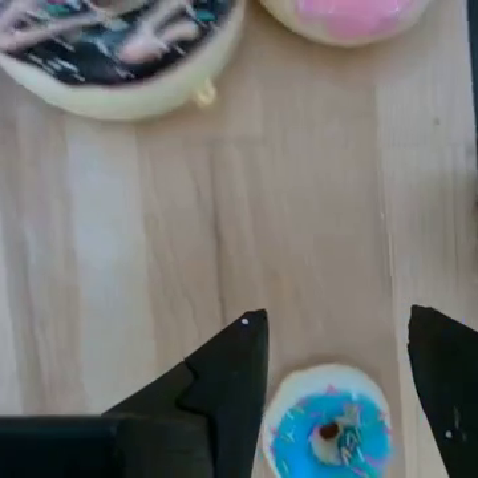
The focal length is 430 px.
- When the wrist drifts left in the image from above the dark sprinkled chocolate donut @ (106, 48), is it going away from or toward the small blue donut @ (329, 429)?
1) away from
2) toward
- 1)
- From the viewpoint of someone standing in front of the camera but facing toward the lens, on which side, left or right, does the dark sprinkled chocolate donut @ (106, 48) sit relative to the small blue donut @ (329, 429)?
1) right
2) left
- 1)
